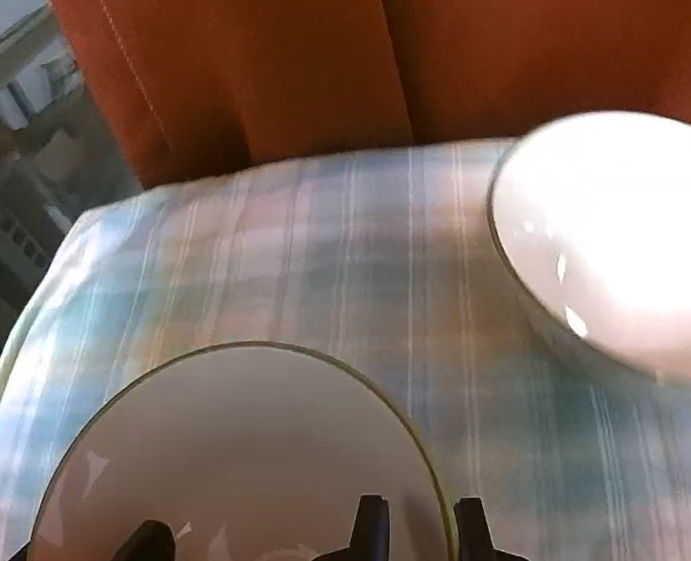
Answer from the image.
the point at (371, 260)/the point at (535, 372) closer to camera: point at (535, 372)
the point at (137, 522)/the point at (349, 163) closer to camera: point at (137, 522)
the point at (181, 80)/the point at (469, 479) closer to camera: point at (469, 479)
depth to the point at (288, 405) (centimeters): 13.0
